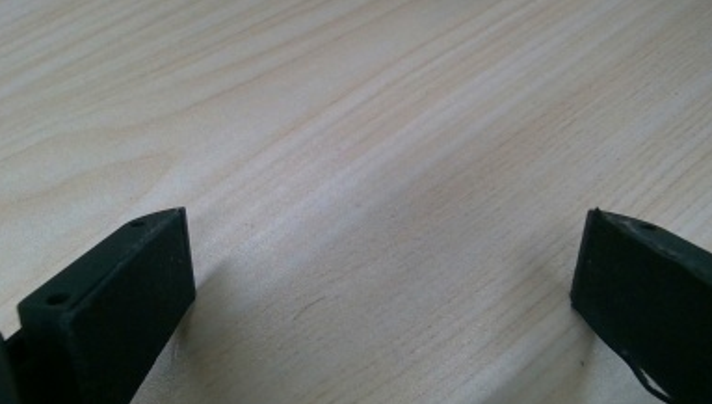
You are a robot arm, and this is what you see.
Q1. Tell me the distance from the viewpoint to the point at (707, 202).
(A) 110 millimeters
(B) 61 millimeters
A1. (A)

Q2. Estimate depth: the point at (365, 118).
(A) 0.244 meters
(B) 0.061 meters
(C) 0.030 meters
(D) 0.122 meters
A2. (D)

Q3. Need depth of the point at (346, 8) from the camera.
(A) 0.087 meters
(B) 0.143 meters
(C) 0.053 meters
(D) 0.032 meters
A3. (B)

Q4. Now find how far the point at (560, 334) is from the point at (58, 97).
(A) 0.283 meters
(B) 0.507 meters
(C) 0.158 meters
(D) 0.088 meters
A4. (C)

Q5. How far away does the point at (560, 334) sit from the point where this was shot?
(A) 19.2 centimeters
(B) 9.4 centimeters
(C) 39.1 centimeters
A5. (B)

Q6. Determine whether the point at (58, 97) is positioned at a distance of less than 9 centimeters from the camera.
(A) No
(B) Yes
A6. (A)

